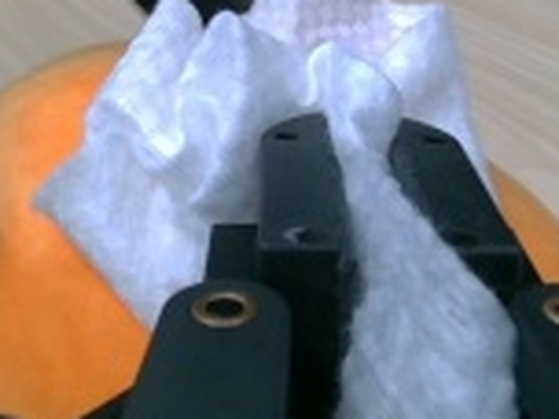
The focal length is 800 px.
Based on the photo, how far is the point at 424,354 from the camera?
0.070 m

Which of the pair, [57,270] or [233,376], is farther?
[57,270]

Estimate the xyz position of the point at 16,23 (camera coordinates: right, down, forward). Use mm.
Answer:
(-137, -97, 408)

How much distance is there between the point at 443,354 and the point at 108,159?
5.2 centimetres

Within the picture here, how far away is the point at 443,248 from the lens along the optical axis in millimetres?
78

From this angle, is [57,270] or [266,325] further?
[57,270]

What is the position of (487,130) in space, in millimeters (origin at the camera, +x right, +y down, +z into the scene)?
(76, -29, 291)

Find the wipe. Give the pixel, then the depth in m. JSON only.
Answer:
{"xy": [285, 97], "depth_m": 0.100}

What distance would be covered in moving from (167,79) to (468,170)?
4.7cm

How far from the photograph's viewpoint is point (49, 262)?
10.2cm

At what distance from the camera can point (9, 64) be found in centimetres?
37.9

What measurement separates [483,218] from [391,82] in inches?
1.18

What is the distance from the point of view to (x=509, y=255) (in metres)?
0.077

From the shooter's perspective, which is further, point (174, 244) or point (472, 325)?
point (174, 244)

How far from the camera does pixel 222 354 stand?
63 millimetres

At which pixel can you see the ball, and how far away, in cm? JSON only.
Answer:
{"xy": [16, 303], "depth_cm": 9.9}

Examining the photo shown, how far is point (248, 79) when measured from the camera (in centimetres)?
9.8

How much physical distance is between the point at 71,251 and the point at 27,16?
0.347 m

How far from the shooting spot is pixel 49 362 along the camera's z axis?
0.315 ft
